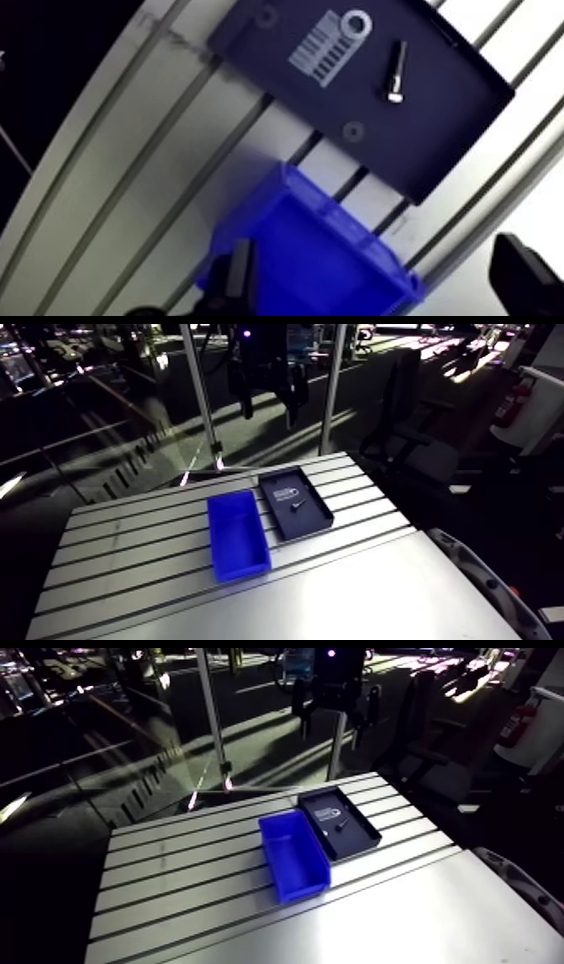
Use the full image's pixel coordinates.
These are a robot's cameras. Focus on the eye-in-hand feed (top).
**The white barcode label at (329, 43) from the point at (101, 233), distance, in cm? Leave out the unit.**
25.4

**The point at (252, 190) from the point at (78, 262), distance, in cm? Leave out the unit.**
18.3

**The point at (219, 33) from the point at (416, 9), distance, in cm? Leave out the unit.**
14.9

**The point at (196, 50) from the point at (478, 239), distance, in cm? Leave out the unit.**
29.7

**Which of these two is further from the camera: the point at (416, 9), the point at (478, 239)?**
point at (478, 239)

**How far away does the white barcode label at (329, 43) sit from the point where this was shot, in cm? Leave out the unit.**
36.1

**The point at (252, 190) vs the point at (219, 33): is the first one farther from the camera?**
Yes

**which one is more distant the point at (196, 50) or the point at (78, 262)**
point at (78, 262)

